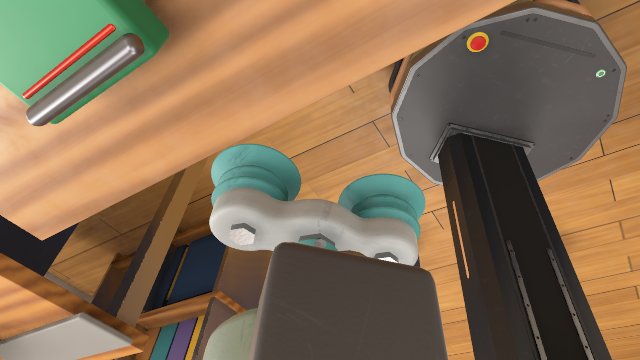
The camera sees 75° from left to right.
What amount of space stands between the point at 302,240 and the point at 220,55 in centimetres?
33.9

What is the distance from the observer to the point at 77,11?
1.084 ft

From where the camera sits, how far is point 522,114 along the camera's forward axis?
41.91 inches

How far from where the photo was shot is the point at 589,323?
745 millimetres

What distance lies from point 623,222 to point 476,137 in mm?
1021

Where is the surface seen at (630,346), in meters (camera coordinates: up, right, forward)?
(-0.938, 1.750, 2.333)

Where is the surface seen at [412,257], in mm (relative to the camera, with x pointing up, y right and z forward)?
(-26, 31, 138)

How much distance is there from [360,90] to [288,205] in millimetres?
1258

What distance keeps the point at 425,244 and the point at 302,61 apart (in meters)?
1.583

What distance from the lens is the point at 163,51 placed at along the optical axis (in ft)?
1.389

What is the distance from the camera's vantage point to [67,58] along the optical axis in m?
0.361

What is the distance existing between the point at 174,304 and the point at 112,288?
0.695 metres

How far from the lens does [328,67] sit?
0.420 m

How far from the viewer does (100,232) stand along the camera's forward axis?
79.41 inches

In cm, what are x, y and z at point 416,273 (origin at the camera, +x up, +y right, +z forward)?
(-1.8, 1.8, 7.8)

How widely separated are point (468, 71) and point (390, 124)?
454mm

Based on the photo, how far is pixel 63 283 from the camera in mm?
2364

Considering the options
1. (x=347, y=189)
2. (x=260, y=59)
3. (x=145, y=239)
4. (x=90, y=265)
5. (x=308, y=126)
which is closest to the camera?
(x=347, y=189)

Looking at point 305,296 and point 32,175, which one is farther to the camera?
point 32,175

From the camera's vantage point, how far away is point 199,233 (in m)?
1.828

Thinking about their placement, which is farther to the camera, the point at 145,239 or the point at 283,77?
the point at 145,239

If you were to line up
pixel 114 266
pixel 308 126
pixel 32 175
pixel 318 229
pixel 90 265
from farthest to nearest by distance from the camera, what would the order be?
pixel 90 265
pixel 114 266
pixel 308 126
pixel 32 175
pixel 318 229

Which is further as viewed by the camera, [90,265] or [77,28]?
[90,265]
